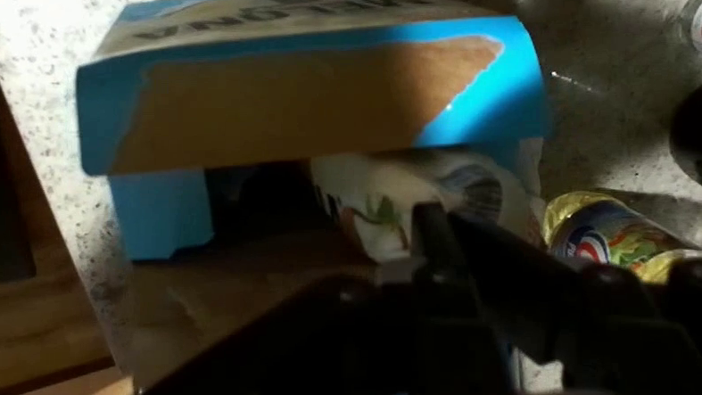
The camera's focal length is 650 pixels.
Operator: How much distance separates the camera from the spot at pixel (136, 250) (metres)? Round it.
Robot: about 0.21 metres
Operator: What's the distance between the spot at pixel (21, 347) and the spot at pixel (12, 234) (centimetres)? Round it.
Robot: about 30 centimetres
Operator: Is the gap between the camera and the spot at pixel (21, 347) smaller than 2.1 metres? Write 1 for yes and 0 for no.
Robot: 1
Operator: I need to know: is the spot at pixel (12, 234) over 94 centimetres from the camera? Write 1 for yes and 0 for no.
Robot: 1
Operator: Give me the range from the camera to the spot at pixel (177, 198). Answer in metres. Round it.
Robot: about 0.20 metres
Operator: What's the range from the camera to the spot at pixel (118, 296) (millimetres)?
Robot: about 447 millimetres
